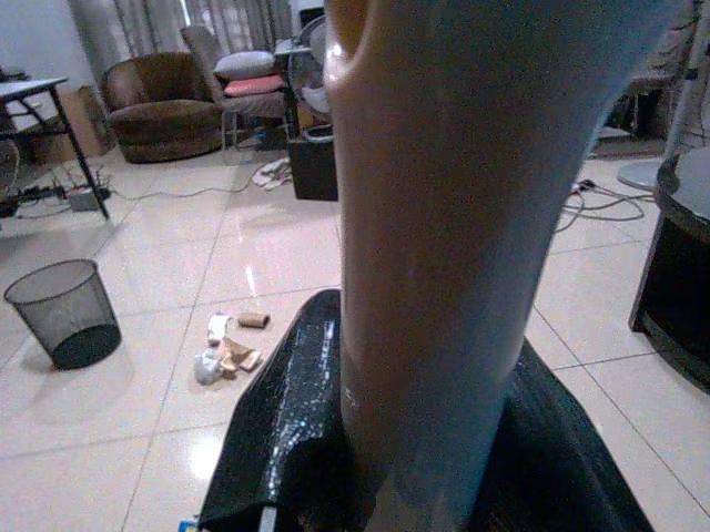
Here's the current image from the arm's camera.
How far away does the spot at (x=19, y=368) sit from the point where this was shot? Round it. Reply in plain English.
The depth is 126 centimeters.
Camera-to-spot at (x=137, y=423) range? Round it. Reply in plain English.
I'd say 105 centimeters.
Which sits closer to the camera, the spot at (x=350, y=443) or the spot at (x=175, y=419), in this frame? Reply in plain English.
That's the spot at (x=350, y=443).
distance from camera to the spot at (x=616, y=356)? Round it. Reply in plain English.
Estimated at 111 centimeters.
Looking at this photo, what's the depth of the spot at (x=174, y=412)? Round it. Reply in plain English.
The depth is 107 centimeters.
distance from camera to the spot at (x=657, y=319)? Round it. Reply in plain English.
Somewhere near 109 centimeters.
